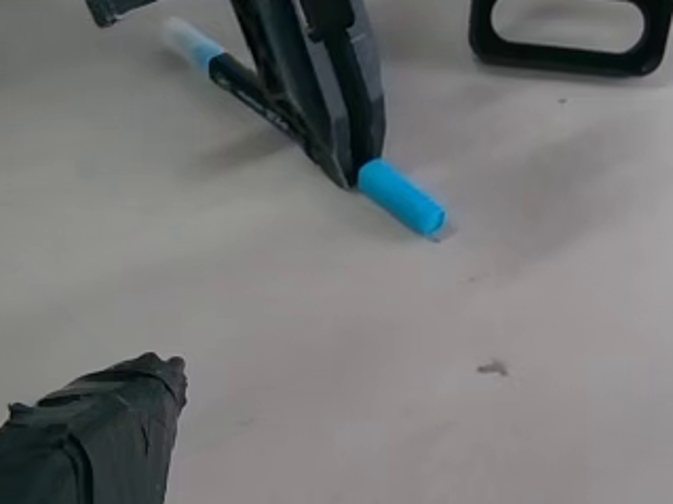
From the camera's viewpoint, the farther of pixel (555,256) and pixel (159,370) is pixel (555,256).
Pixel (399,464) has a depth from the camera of 21.5 cm.
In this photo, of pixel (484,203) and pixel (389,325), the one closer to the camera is pixel (389,325).
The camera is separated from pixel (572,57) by 33.6 cm.
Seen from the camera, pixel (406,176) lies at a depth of 29.2 cm.
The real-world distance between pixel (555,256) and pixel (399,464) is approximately 9.5 cm.
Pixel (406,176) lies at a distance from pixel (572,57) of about 9.7 cm.
